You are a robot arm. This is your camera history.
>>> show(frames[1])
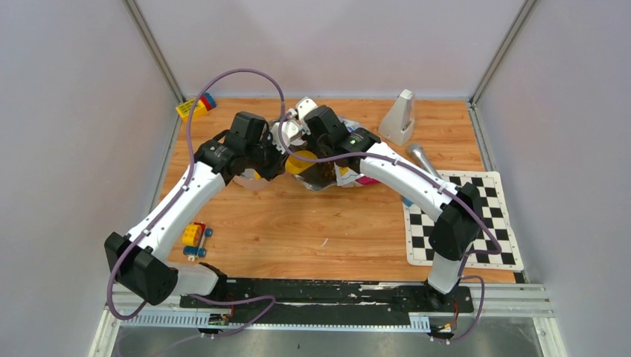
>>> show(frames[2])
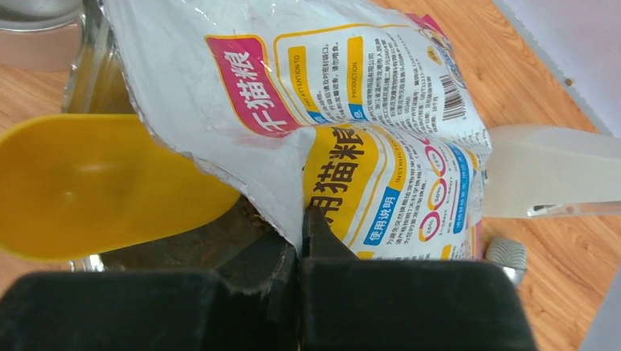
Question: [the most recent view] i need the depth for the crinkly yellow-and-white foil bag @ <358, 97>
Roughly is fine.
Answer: approximately 18 cm

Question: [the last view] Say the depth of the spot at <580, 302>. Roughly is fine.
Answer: approximately 51 cm

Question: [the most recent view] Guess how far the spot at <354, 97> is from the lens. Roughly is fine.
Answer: approximately 18 cm

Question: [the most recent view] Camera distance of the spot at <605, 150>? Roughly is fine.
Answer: approximately 31 cm

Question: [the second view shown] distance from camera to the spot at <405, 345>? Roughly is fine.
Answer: approximately 3 cm

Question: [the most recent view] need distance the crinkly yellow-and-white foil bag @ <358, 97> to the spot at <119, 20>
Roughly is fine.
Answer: approximately 11 cm

